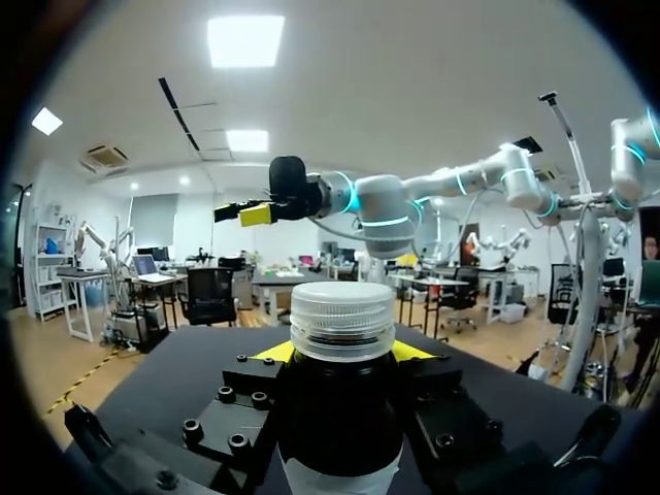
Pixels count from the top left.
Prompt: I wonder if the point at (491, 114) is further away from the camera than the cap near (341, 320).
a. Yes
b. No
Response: a

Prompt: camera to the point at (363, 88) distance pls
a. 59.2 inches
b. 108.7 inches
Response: a

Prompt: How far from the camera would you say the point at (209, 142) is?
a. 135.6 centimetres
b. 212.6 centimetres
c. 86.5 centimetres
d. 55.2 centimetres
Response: b

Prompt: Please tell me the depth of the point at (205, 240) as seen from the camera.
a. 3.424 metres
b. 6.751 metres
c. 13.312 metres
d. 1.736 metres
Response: a

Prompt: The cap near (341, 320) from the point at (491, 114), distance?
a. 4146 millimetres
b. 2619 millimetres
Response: b

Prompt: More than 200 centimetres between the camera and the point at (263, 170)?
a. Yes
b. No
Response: a

